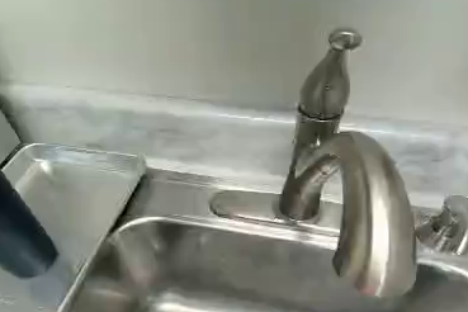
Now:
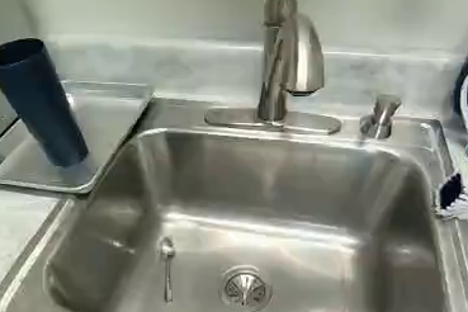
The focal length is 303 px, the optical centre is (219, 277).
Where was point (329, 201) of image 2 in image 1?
[365, 308]
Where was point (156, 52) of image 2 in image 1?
[150, 117]
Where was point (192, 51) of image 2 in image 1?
[196, 119]
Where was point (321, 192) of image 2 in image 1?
[357, 299]
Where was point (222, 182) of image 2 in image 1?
[231, 275]
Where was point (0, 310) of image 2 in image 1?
out of view
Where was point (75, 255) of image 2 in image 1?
out of view
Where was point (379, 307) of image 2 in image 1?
out of view
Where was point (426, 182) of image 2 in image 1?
out of view
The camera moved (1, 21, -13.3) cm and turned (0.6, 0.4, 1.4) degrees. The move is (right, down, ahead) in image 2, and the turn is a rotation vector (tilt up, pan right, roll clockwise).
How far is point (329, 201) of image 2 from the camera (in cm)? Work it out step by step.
Same point in image 1: (365, 308)
Lens distortion: small
Corrected for the turn = (365, 308) rotated by (-0.6, -0.4, -1.4) degrees = (363, 308)
Shift in y = 308 - 201 = 107 px
Pixels from centre = 308 - 277 = 31 px
Depth = (focal length · move down - pixels from centre · move ahead) / shift = (303 · 21 - 31 · (-13.3)) / 107 = (6363 - (-412.3)) / 107 = 6775.3 / 107 = 63.3 cm
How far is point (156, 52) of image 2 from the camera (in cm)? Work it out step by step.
Same point in image 1: (150, 117)
Lens distortion: small
Corrected for the turn = (150, 117) rotated by (-0.6, -0.4, -1.4) degrees = (144, 123)
Shift in y = 123 - 52 = 71 px
Pixels from centre = 123 - 277 = -154 px
Depth = (focal length · move down - pixels from centre · move ahead) / shift = (303 · 21 - (-154) · (-13.3)) / 71 = (6363 - 2048.2) / 71 = 4314.8 / 71 = 60.8 cm
